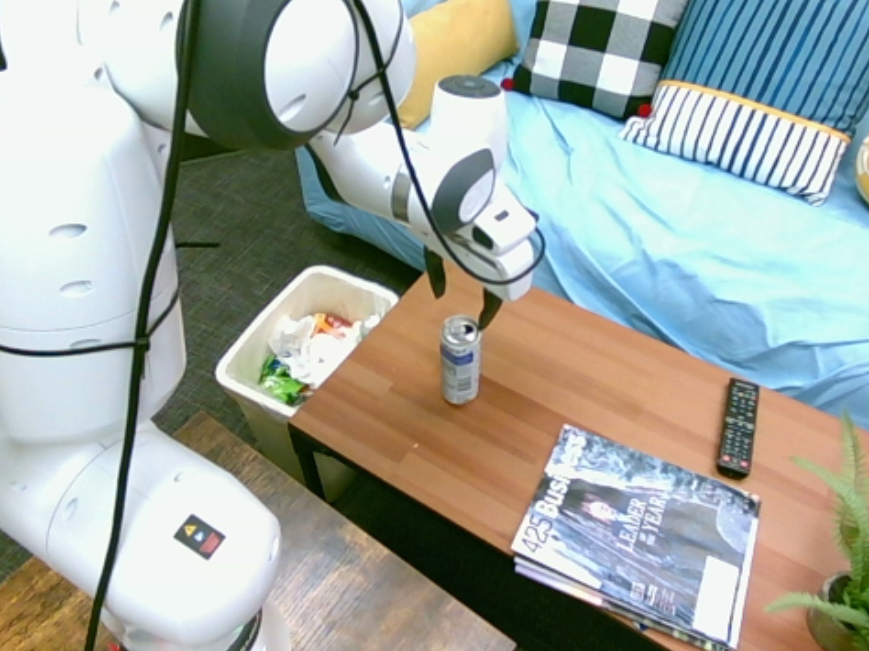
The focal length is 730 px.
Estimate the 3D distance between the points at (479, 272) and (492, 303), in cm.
5.6
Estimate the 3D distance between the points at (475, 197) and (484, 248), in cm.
11.3
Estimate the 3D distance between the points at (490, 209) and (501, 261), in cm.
6.1
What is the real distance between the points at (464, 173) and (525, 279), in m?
0.199
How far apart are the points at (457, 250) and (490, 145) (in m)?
0.176
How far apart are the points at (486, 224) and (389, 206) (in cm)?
13.5
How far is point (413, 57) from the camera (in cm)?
53.6
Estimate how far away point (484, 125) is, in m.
0.757
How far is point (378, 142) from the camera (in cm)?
75.0
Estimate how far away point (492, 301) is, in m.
0.936
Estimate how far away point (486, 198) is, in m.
0.777
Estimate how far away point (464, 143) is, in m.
0.739
